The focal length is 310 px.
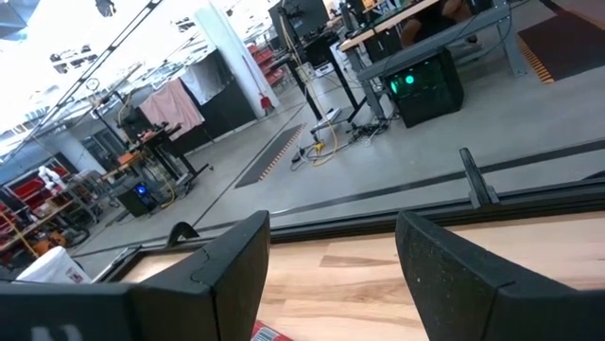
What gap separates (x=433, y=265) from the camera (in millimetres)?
78

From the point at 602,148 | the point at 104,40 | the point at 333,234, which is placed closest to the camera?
the point at 333,234

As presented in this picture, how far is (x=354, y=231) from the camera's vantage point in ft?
1.351

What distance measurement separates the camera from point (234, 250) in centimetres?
7.4

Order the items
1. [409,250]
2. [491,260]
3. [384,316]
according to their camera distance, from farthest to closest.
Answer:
1. [384,316]
2. [409,250]
3. [491,260]

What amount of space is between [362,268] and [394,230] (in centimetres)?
6.3

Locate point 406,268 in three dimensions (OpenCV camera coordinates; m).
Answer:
(0.031, 0.030, 0.094)

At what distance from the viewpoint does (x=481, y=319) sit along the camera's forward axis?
0.197 ft

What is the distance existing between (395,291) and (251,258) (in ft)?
0.871

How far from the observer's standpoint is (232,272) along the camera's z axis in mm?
68

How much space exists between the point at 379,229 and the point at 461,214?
0.101 m

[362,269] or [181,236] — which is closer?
[362,269]

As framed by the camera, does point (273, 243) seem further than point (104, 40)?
No

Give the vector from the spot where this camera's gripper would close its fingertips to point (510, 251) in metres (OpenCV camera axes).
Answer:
(0.179, 0.054, 0.168)

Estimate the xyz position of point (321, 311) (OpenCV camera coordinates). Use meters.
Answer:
(0.017, 0.151, 0.330)

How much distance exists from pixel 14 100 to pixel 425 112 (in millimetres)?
5278

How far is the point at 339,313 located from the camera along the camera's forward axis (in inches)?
12.46

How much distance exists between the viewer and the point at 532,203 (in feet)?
0.957

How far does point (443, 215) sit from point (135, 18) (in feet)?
17.607

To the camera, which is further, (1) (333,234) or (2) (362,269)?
(1) (333,234)

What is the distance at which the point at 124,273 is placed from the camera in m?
0.738

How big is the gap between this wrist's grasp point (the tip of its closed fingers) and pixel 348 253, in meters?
0.295

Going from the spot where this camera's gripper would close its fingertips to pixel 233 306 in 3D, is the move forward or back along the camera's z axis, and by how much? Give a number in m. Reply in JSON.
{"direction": "back", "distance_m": 0.040}

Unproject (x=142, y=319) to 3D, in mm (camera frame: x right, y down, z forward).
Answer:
(-21, 19, 38)

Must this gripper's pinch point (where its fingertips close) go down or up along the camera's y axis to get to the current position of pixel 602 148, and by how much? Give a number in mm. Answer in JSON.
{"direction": "up", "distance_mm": 151}

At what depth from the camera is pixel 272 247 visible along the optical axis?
0.492m

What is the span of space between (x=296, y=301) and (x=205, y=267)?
1.068ft
